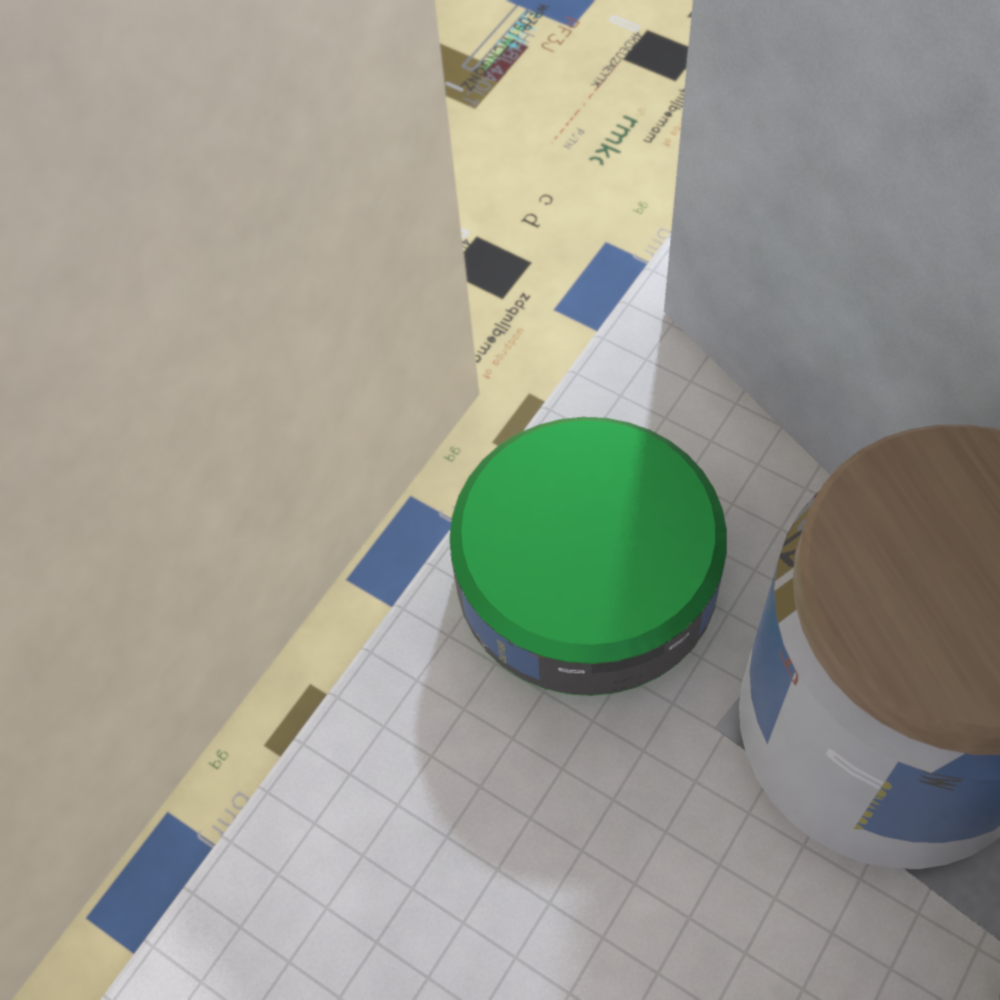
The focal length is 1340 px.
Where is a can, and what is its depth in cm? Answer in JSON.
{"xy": [588, 555], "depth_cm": 40.2}
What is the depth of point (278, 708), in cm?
109.9
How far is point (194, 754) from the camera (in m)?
1.071
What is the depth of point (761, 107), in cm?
36.6
